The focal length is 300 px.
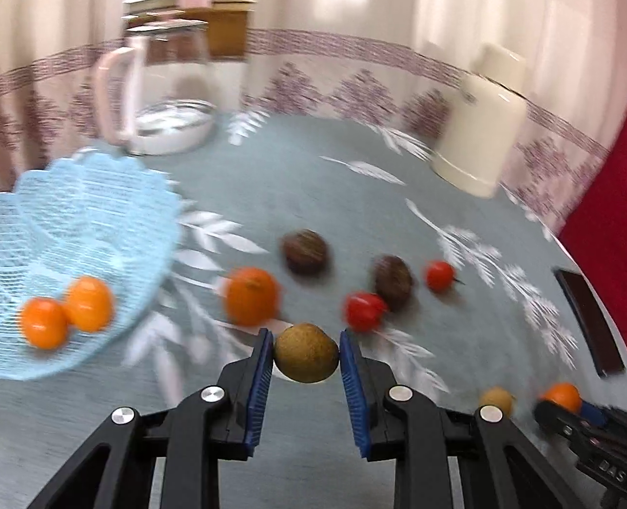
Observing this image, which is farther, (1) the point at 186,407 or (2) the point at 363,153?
(2) the point at 363,153

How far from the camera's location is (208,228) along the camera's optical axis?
264mm

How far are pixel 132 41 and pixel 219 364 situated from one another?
1.303ft

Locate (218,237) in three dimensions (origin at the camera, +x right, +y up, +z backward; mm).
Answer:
(-85, 16, -258)

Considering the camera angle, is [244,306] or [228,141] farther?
[228,141]

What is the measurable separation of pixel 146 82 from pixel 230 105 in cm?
24.7

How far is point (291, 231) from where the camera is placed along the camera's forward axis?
0.919 ft

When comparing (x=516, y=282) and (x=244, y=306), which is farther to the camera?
(x=516, y=282)

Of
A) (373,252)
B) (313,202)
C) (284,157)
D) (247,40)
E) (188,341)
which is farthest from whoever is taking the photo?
(247,40)

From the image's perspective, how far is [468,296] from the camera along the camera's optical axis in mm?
254

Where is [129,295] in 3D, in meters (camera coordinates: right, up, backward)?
(-0.133, -0.029, -0.187)

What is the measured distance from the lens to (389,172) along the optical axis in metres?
0.406

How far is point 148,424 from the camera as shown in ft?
0.207

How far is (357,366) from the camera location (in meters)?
0.092

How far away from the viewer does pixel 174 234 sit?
183 mm

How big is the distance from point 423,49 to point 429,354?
613 millimetres

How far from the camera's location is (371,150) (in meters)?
0.457

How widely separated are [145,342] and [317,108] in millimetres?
562

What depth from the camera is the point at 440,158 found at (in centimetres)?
45.0

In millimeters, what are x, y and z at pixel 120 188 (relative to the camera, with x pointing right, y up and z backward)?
(-176, 62, -230)

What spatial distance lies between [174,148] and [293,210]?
8.51 inches

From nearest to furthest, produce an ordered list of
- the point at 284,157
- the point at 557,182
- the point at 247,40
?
the point at 284,157 < the point at 247,40 < the point at 557,182

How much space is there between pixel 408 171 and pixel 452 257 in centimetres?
18.6
